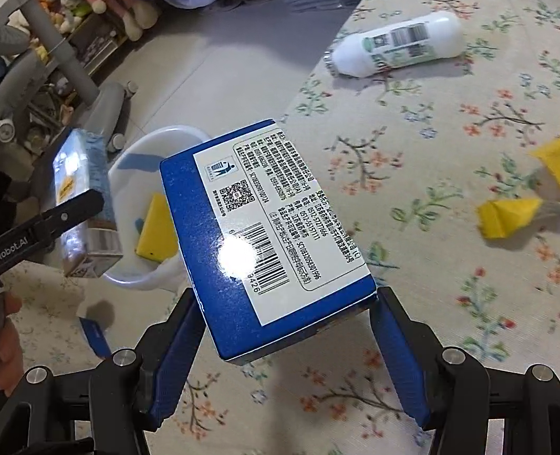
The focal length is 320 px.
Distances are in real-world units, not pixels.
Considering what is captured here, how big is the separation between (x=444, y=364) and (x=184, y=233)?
94 mm

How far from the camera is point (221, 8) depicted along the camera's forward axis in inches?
42.64

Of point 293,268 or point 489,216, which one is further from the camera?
point 489,216

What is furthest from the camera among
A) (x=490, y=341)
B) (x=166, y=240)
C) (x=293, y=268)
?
(x=166, y=240)

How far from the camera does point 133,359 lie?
0.075 metres

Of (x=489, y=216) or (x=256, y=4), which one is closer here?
(x=489, y=216)

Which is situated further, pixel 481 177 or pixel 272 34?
pixel 272 34

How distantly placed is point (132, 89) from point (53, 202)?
531mm

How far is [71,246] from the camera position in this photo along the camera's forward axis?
0.205 meters

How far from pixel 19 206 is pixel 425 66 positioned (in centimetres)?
115.6

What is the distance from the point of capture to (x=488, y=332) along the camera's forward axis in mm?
138

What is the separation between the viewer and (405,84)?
21.8 cm

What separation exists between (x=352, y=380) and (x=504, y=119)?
7.60 inches

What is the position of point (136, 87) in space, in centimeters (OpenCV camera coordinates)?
(-57.9, -55.3, 112.3)

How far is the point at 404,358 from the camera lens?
0.081m

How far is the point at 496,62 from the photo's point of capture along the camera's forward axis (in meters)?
0.187

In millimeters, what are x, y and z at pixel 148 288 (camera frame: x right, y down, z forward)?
(-123, 58, 284)

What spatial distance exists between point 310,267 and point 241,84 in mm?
837

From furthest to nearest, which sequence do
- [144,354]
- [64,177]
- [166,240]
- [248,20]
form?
[248,20]
[166,240]
[64,177]
[144,354]

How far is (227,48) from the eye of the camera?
0.949m

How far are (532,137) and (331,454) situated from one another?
0.756ft

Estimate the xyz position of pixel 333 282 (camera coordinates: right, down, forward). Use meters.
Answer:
(0.017, 0.018, 0.102)

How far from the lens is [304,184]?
0.120m
